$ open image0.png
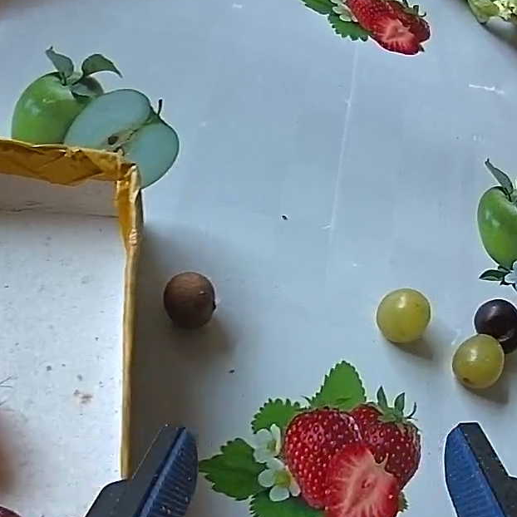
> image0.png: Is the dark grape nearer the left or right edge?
Right.
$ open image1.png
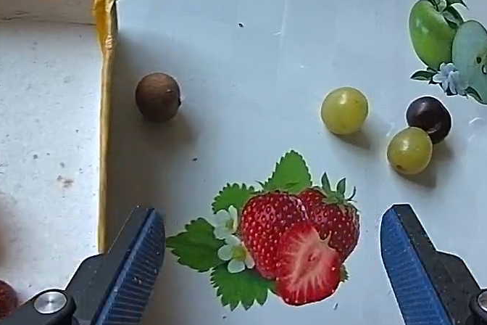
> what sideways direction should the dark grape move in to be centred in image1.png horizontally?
Left.
